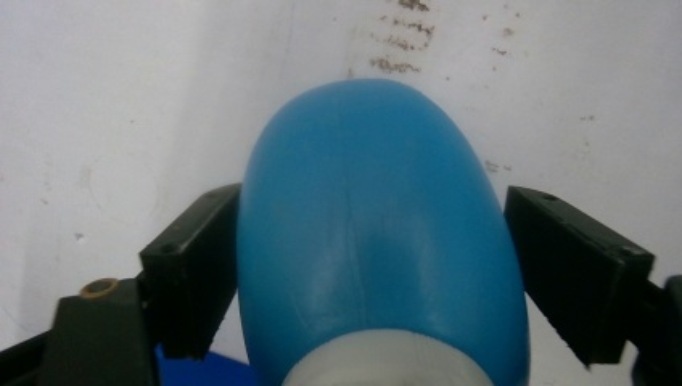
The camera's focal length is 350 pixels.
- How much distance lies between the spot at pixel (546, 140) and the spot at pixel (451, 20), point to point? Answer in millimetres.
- 89 mm
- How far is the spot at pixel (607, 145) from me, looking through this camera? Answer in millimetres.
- 201 mm
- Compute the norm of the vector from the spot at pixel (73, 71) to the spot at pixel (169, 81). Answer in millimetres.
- 63 mm
